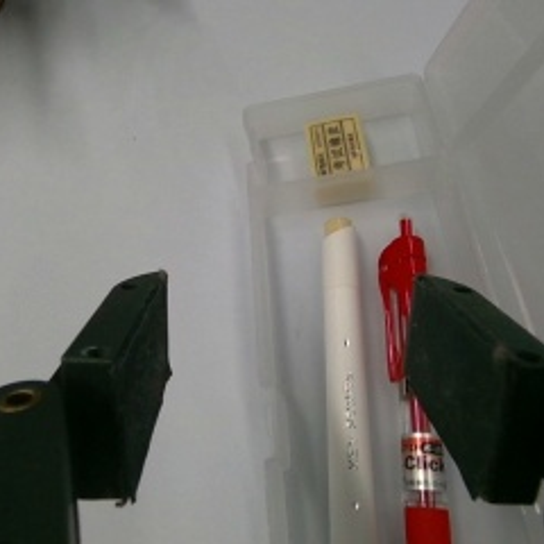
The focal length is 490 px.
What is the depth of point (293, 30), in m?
0.249
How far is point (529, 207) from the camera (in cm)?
14.4
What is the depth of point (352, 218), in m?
0.191
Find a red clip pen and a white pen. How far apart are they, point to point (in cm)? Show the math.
Red clip pen: pixel (402, 266), depth ≈ 16.6 cm
White pen: pixel (352, 513), depth ≈ 13.7 cm
Difference across the image ≈ 7.3 cm
Depth difference = 16.6 - 13.7 = 2.9 cm
Total distance = √(difference across the image² + depth difference²) = √(7.3² + 2.9²) = 7.9 cm
